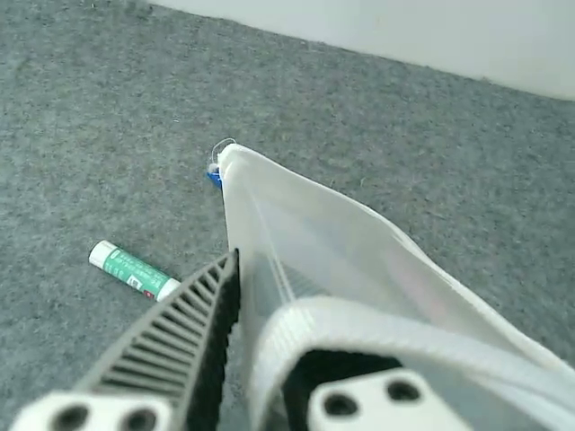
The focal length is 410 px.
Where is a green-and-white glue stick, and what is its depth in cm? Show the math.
Position in the image: (135, 269)
Edge pixels: (126, 284), (139, 260)
Apparent size = sqrt((139 - 126)^2 + (284 - 260)^2) = 27 px
Actual size ≈ 2.1 cm
Depth = focal length * actual size / apparent size = 410 * 2.1 / 27 = 31.9 cm
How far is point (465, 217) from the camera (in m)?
0.39
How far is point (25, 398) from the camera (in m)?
0.28
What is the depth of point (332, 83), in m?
0.45
